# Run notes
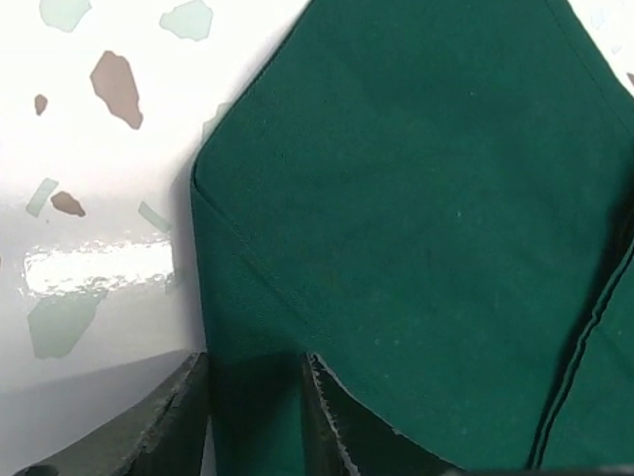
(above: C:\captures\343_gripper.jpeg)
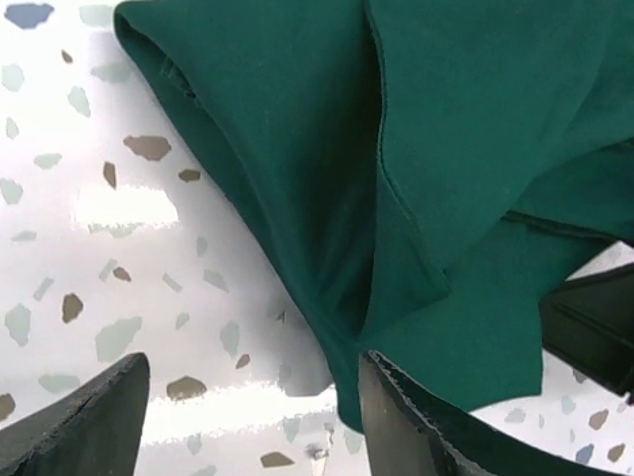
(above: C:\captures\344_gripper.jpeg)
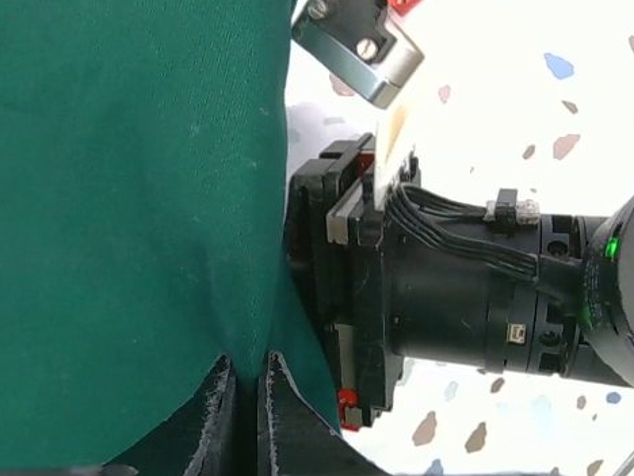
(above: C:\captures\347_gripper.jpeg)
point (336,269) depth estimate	18.1 cm
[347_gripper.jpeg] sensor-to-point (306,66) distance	27.6 cm
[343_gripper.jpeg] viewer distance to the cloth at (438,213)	20.3 cm
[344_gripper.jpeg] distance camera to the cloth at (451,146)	23.0 cm
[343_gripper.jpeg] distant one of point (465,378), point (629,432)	point (629,432)
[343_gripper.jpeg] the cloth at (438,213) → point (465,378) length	6.6 cm
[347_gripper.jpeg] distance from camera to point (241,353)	13.2 cm
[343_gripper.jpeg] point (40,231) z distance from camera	12.7 cm
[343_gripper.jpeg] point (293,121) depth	16.9 cm
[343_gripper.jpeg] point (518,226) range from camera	23.0 cm
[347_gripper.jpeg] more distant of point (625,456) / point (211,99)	point (625,456)
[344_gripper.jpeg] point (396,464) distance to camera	10.3 cm
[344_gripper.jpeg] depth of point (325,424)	27.0 cm
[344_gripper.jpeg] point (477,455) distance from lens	7.7 cm
